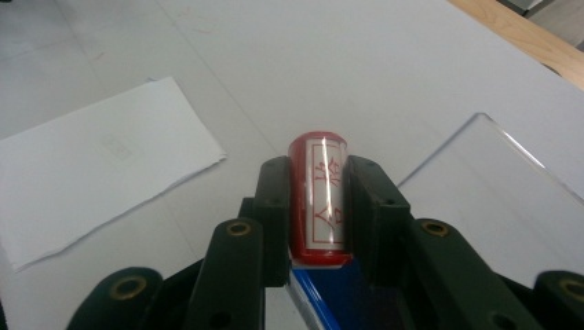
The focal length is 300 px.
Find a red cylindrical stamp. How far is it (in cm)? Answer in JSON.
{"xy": [317, 151], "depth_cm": 9.4}
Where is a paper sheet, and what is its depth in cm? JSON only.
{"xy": [94, 161], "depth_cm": 22.6}
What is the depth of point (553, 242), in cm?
21.9
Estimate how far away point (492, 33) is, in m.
0.339
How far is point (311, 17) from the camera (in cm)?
33.4
